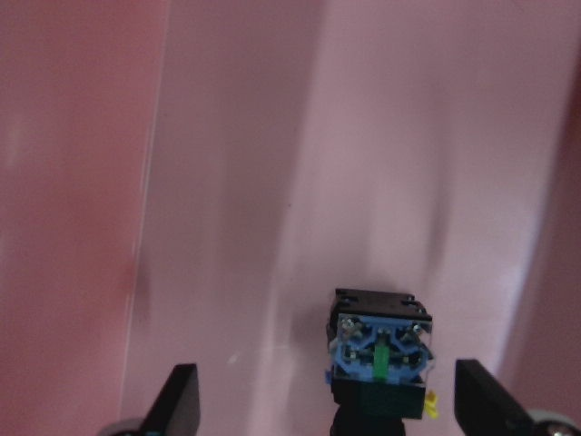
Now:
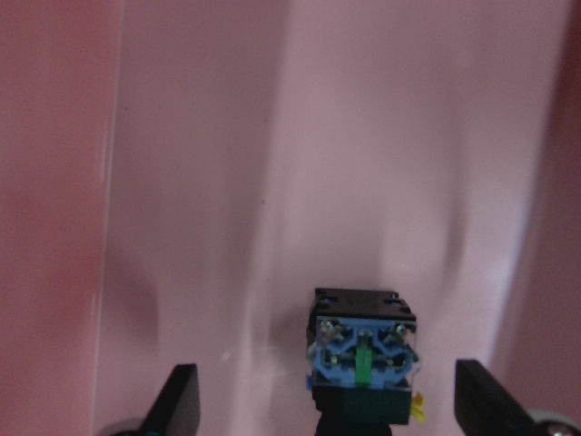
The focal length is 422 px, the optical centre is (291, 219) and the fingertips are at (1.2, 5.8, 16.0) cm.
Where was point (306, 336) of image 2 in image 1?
[326, 333]
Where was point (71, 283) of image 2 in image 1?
[108, 283]
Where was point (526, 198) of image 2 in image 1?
[539, 208]
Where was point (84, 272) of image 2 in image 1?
[120, 273]
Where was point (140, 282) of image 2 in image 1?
[170, 283]
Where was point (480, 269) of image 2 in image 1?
[492, 275]
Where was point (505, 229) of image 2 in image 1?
[517, 238]
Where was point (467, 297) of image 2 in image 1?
[479, 302]
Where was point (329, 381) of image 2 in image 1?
[348, 375]
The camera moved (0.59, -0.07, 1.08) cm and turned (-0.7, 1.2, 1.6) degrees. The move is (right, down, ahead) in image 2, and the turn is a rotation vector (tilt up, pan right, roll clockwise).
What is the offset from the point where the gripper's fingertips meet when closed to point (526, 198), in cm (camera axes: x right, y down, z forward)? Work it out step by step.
Match in image 1: (539, 208)
Lens distortion: small
With the camera's turn undone = (539, 208) rotated by (0.7, -1.2, -1.6) degrees = (527, 196)
Shift in y = 196 - 198 = -2 px, too small to triangulate
Depth by eye: about 15.6 cm
Right of the camera = (x - centre x) * depth / focal length = (526 - 291) * 15.6 / 422 = 8.7 cm
Down from the camera = (y - centre y) * depth / focal length = (198 - 219) * 15.6 / 422 = -0.8 cm
From the fingertips = (right, down, depth) - fingertips = (8.7, -0.8, 15.6) - (1.2, 5.8, 16.0) = (7.5, -6.6, -0.4) cm
Between the fingers? no
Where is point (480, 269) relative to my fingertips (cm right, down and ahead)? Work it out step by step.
Match in image 1: (492, 275)
Lens distortion: small
With the camera's turn undone = (492, 275) rotated by (0.7, -1.2, -1.6) degrees = (482, 264)
Shift in y = 264 - 269 = -5 px, too small to triangulate
Depth by eye: about 16.1 cm
Right of the camera = (x - centre x) * depth / focal length = (480 - 291) * 16.1 / 422 = 7.2 cm
Down from the camera = (y - centre y) * depth / focal length = (269 - 219) * 16.1 / 422 = 1.9 cm
From the fingertips = (right, down, depth) - fingertips = (7.2, 1.9, 16.1) - (1.2, 5.8, 16.0) = (6.0, -3.9, 0.1) cm
Between the fingers? no
